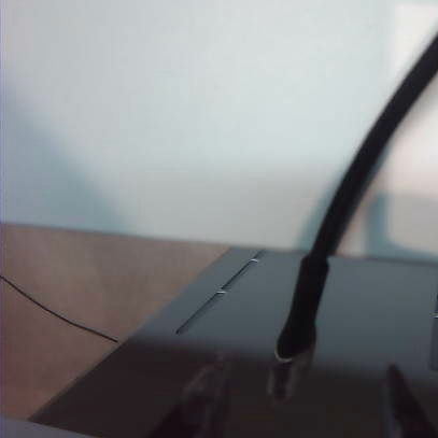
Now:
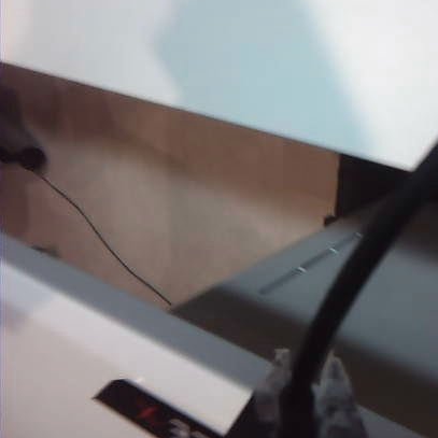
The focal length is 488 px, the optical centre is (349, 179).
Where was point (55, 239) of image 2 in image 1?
out of view
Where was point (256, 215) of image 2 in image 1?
hidden
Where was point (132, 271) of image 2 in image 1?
[71, 322]
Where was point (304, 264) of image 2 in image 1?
[223, 285]
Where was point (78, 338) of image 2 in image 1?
out of view
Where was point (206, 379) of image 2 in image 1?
out of view
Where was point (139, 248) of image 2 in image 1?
[70, 296]
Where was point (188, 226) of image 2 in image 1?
[116, 261]
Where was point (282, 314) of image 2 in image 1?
[205, 351]
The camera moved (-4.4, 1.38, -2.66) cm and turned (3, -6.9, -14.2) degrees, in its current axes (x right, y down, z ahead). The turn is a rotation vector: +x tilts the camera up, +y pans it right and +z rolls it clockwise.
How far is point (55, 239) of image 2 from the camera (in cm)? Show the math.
In image 1: out of view, so can't triangulate
Depth by eye ~ 165.0 cm
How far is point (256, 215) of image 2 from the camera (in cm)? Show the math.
In image 1: hidden, so can't triangulate
Depth by eye ~ 117.9 cm
